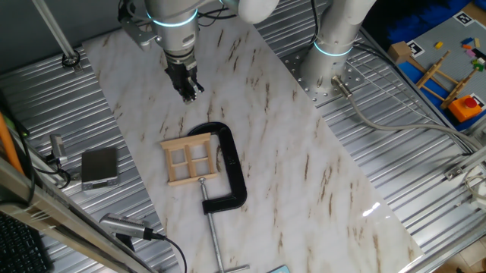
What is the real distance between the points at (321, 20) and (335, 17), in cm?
6.3
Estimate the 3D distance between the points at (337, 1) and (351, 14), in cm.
5.1
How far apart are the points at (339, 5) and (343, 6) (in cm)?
1.5
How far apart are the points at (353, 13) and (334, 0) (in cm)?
6.1
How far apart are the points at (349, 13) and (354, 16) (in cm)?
2.2
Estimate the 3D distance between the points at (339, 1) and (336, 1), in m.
0.013
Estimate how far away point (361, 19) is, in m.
0.966
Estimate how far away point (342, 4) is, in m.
0.909
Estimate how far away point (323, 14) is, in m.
1.011
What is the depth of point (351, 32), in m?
0.995
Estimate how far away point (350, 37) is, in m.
1.016
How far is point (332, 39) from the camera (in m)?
1.021
